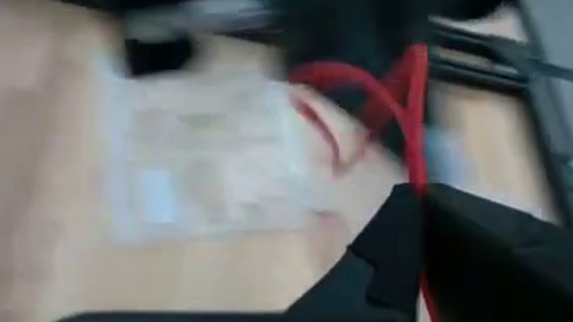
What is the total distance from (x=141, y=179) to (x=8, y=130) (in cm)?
9.7

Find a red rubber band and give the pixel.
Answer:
(363, 101)

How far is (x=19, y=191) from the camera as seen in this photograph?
0.38 meters

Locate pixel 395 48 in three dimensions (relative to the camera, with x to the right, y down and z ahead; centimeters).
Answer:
(4.0, -4.1, 18.0)

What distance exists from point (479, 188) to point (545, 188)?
0.09 m

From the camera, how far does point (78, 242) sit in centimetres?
37.6

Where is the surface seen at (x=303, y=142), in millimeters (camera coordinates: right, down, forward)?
(17, -17, 468)

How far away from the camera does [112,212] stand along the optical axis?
0.39 m

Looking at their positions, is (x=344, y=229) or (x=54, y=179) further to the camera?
(x=344, y=229)

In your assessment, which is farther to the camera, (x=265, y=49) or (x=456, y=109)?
(x=456, y=109)

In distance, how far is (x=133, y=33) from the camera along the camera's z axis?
173 mm

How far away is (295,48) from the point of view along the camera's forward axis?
186mm

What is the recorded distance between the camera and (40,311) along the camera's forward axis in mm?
351

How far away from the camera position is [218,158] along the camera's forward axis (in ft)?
1.43

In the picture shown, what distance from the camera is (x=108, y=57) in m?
0.45

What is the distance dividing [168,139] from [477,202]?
0.37 m

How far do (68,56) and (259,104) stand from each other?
0.16 meters

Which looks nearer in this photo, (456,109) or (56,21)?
(56,21)
